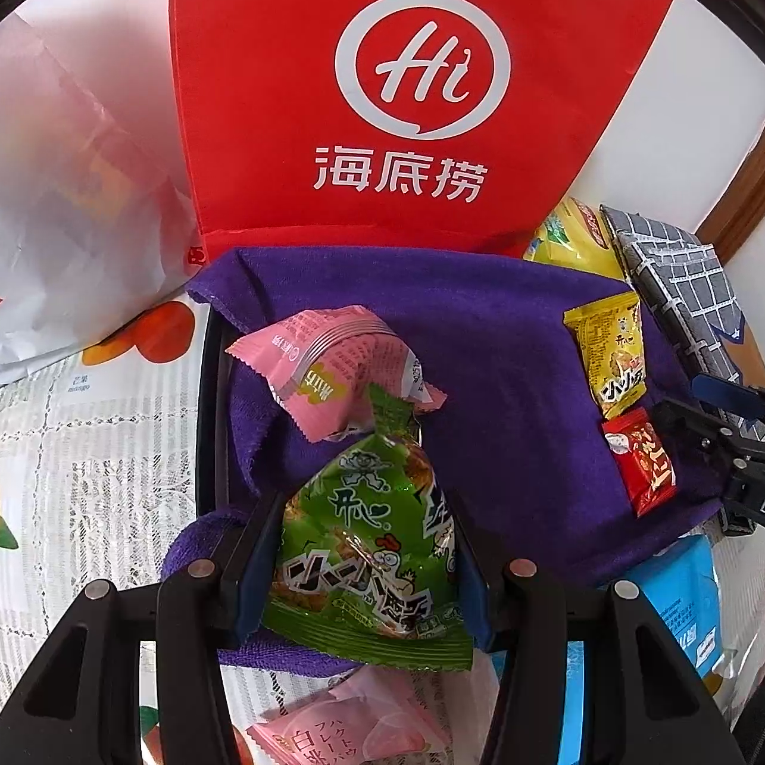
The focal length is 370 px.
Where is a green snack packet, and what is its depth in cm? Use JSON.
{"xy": [372, 555], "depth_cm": 8.6}
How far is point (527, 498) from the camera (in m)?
0.181
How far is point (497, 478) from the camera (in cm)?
18.4
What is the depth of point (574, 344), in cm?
23.9
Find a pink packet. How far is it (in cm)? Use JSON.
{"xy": [337, 371], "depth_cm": 13.9}
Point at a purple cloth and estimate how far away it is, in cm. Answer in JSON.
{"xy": [487, 359], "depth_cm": 22.0}
